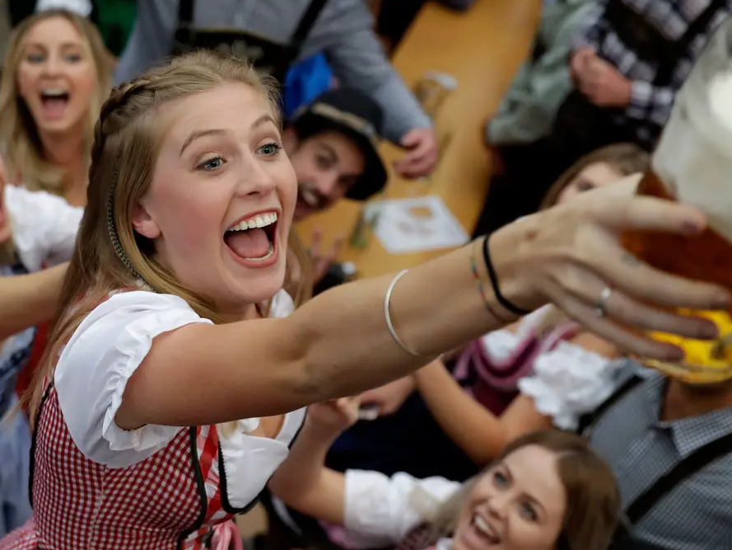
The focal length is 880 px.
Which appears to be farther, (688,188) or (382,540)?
(382,540)

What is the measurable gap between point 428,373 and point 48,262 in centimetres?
92

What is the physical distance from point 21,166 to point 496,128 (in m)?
1.63

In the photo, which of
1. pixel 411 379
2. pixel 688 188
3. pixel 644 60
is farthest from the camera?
pixel 644 60

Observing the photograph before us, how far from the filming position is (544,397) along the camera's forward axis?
204cm

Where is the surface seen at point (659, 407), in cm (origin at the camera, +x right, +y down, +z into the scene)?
(61, 27, 183)

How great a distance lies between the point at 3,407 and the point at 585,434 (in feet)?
4.34

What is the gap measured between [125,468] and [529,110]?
7.58ft

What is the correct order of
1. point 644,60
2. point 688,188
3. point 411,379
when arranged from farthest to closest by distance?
point 644,60, point 411,379, point 688,188

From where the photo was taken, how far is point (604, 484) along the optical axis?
1.68 m

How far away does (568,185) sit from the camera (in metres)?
2.32

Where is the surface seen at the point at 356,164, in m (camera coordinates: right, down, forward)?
(-0.03, -0.31, 2.46)

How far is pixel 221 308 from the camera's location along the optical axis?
1.17 meters

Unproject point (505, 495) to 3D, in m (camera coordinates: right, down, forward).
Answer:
(0.26, 0.42, 1.68)

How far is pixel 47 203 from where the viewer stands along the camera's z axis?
200 cm

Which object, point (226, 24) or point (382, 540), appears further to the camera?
point (226, 24)

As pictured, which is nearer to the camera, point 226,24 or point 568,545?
point 568,545

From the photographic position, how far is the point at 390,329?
75cm

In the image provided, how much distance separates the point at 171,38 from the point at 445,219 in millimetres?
1009

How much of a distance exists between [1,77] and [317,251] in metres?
1.00

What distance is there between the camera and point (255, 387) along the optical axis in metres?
0.80

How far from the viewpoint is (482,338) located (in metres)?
2.30

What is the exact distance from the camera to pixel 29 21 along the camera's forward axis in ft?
7.54
